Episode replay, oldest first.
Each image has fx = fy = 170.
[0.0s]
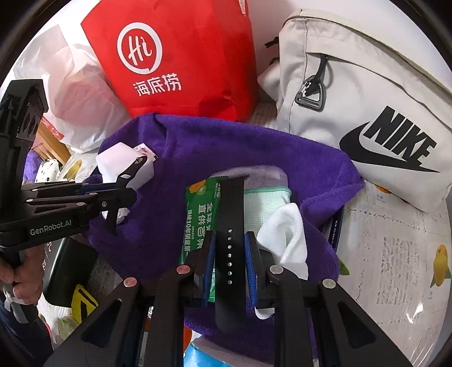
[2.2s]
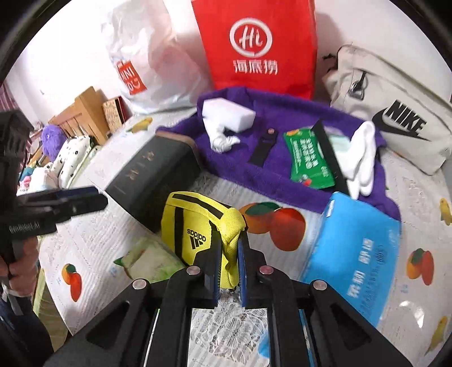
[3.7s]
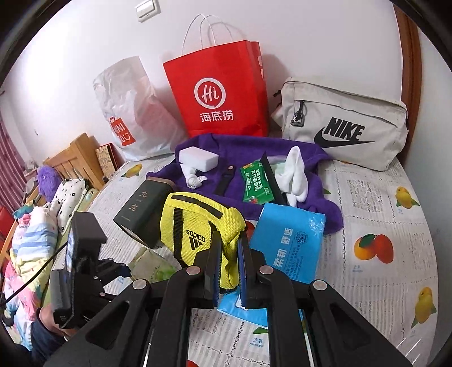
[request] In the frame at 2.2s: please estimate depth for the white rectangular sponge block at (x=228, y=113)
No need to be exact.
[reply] 267 mm
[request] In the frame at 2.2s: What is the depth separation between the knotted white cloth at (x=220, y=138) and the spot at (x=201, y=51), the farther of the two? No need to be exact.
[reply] 112 mm
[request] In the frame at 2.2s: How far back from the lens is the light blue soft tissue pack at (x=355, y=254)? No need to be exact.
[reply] 105 mm
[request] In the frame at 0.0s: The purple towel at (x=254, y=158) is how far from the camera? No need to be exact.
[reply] 205 mm
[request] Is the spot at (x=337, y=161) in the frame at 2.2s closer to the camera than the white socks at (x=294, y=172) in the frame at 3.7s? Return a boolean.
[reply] true
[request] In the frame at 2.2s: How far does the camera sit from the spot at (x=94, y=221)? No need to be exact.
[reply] 240 mm
